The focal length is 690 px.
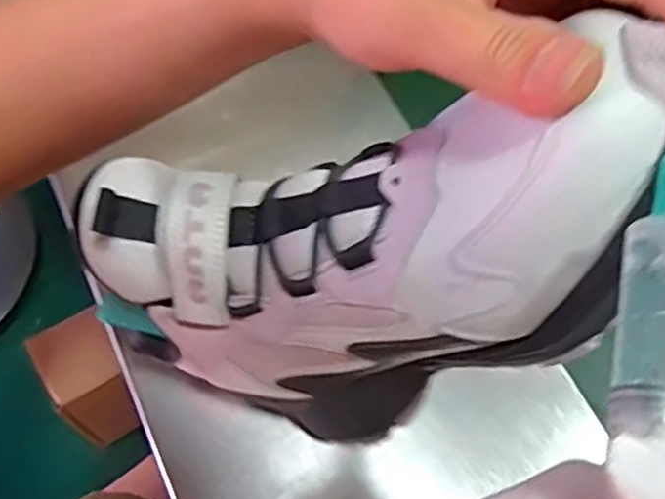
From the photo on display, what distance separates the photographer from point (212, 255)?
0.25m

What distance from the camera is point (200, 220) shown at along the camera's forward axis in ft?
0.82

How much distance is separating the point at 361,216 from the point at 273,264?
3.9 centimetres

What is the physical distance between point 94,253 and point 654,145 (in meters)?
0.19

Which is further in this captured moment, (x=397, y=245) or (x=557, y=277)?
(x=397, y=245)

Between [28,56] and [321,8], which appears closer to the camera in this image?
[321,8]

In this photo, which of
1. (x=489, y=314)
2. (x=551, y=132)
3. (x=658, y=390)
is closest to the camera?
(x=658, y=390)

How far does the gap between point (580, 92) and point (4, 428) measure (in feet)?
2.85

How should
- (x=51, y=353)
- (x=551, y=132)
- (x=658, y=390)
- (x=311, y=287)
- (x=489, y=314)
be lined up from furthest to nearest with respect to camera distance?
1. (x=51, y=353)
2. (x=311, y=287)
3. (x=489, y=314)
4. (x=551, y=132)
5. (x=658, y=390)

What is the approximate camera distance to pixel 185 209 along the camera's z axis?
0.834 feet

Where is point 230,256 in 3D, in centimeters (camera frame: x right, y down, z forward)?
(-3.7, 0.3, 25.2)

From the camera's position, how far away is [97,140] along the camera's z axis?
0.30m

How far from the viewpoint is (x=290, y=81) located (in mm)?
484

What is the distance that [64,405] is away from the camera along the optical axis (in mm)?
879

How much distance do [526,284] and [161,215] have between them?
0.13 metres

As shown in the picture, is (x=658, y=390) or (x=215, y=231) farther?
(x=215, y=231)

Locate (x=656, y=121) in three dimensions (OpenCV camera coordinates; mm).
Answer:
(79, -31, 174)

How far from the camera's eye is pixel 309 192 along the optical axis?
0.25m

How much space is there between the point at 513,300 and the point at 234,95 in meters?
0.32

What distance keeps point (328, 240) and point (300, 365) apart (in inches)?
2.69

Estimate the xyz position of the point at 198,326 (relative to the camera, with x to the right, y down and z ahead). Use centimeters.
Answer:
(-5.3, 3.1, 27.5)

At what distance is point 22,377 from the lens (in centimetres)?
88.7

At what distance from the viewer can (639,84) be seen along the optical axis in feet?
0.57
